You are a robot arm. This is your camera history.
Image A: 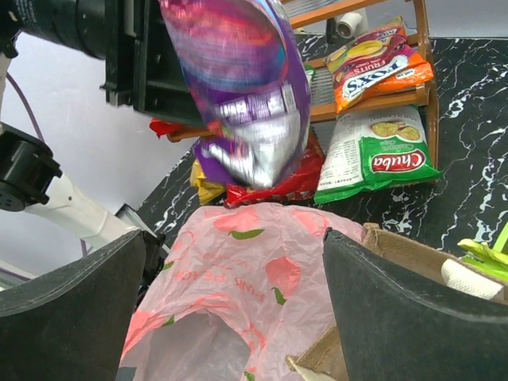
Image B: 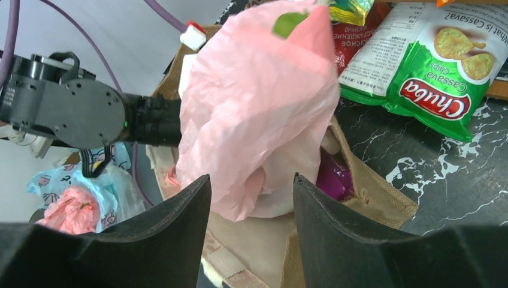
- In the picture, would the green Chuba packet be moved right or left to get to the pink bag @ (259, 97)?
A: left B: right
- A
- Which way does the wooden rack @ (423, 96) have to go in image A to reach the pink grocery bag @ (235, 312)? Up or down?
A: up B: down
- B
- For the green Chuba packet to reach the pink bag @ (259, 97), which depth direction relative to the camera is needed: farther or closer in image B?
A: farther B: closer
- B
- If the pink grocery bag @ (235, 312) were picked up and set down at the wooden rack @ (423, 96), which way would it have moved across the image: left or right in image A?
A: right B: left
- A
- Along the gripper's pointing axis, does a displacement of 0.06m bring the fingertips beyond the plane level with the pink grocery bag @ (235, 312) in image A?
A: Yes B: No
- B
